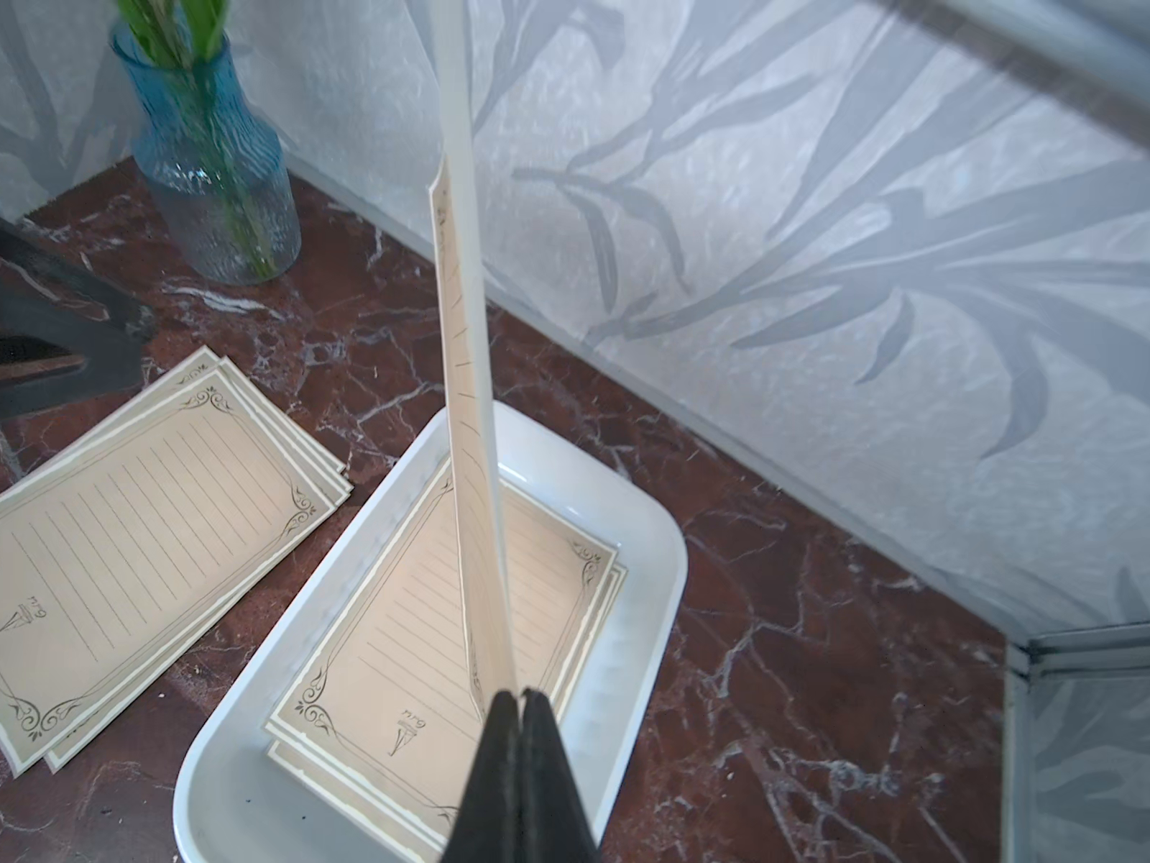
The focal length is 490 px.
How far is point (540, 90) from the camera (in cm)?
42.6
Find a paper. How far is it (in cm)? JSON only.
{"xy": [65, 585], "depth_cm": 37.8}
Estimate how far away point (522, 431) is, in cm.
44.9
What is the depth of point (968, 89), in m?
0.297
